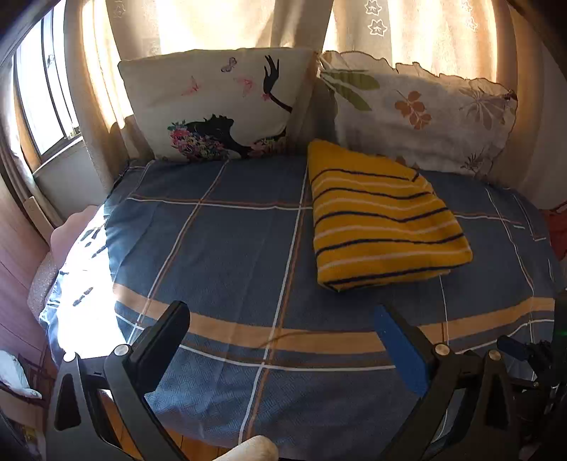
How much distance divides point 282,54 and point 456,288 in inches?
17.54

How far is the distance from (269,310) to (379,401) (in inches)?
6.40

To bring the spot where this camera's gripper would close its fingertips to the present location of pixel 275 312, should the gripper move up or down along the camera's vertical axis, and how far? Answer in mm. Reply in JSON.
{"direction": "down", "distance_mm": 51}

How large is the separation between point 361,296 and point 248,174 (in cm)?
31.2

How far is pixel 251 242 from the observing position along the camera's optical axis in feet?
1.019

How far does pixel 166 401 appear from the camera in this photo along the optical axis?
163mm

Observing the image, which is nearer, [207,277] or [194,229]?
[207,277]

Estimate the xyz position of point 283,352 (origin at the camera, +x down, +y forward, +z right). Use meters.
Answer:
(0.120, 0.206, 0.002)

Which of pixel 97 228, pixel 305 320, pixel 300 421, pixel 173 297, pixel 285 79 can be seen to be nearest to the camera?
pixel 300 421

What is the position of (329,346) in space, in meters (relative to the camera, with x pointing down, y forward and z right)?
(0.116, 0.207, 0.050)

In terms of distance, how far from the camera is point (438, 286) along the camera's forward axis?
0.775 ft

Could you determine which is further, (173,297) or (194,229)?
(194,229)

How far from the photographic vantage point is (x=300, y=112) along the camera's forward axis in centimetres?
42.5

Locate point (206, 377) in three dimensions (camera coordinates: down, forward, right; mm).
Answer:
(150, 189, -80)

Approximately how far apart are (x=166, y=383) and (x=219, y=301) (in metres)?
0.125

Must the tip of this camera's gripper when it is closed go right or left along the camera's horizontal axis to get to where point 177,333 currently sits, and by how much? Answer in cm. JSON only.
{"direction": "left", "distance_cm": 5.2}

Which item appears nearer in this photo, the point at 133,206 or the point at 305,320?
the point at 305,320

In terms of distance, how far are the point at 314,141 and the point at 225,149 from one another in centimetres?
18.7

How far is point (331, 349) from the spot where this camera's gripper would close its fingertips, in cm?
12.3

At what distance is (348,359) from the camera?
195 millimetres

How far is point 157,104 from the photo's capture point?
32.0 centimetres

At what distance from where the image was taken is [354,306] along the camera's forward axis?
237 mm

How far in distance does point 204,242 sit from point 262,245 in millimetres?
92

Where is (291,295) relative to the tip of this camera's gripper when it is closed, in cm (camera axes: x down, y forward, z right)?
(3.4, 12.1, 1.2)

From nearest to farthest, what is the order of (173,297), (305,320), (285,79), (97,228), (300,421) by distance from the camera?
1. (300,421)
2. (305,320)
3. (173,297)
4. (285,79)
5. (97,228)

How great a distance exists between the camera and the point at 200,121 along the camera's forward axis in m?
0.356

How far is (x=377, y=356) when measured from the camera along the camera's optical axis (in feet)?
0.628
